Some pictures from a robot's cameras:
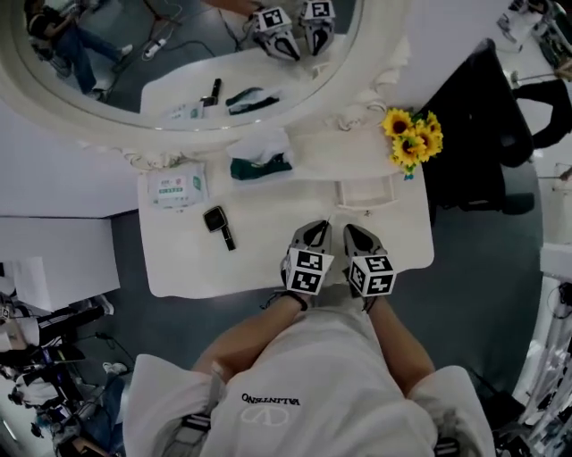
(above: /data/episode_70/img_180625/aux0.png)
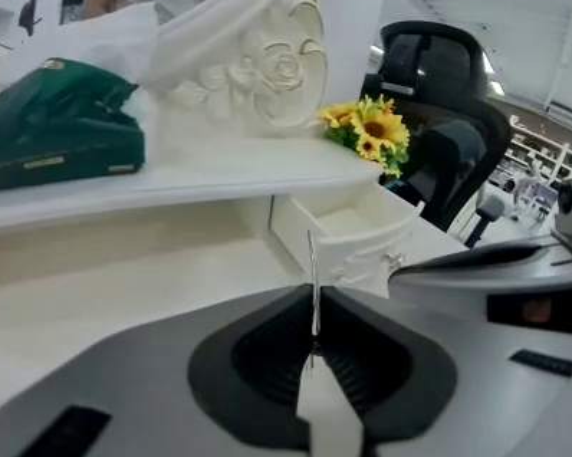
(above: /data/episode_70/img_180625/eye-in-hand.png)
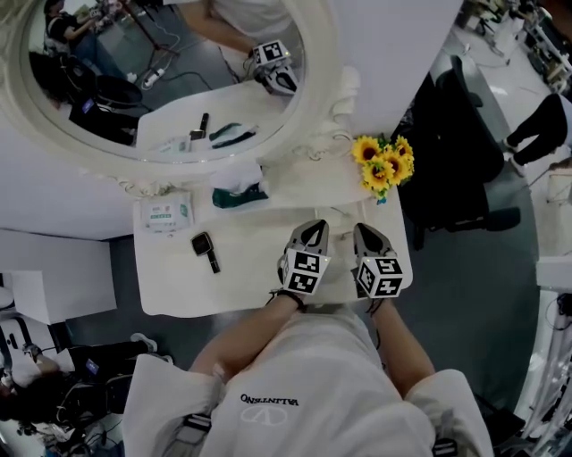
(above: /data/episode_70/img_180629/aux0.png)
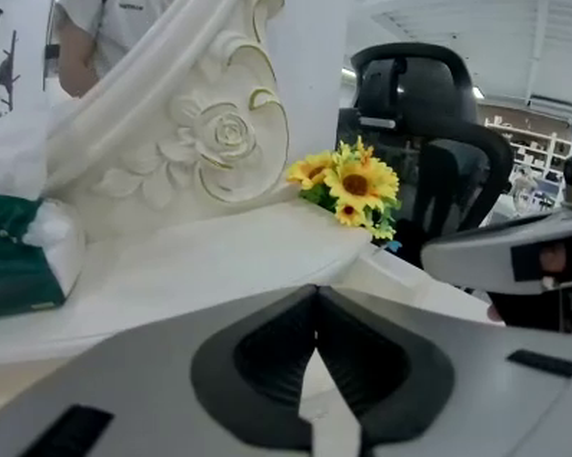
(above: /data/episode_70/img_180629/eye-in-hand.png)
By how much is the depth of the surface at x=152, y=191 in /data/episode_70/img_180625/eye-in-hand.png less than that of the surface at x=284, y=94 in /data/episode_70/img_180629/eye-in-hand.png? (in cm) 11.6 cm
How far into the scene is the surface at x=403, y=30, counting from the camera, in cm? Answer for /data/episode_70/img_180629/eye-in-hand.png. around 201.0 cm
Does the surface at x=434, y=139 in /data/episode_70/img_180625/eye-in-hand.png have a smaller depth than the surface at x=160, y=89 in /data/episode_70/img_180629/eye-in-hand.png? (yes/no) no
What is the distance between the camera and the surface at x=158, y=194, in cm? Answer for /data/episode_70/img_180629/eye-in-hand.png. around 20.8 cm
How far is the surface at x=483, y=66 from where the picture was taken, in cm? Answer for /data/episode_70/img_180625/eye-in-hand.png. around 26.4 cm
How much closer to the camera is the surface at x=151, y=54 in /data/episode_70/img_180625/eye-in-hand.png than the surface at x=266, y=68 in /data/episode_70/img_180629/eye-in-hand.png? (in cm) 7.2 cm
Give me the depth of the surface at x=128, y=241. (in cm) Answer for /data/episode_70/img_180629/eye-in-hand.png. around 19.9 cm
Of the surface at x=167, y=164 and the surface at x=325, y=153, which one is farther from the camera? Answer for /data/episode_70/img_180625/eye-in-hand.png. the surface at x=325, y=153
